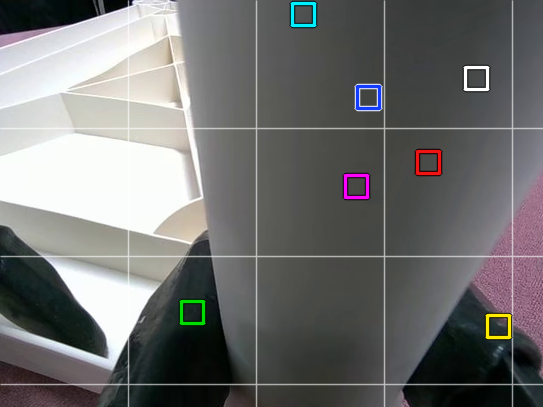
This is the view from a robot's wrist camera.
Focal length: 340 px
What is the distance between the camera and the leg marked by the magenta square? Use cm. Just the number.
5.2

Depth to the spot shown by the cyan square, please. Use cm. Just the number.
4.4

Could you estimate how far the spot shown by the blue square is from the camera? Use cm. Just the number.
4.7

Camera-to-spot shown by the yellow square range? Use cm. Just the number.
6.1

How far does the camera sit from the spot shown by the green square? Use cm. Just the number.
5.8

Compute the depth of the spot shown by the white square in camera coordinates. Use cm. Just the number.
4.4

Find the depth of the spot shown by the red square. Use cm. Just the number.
5.0

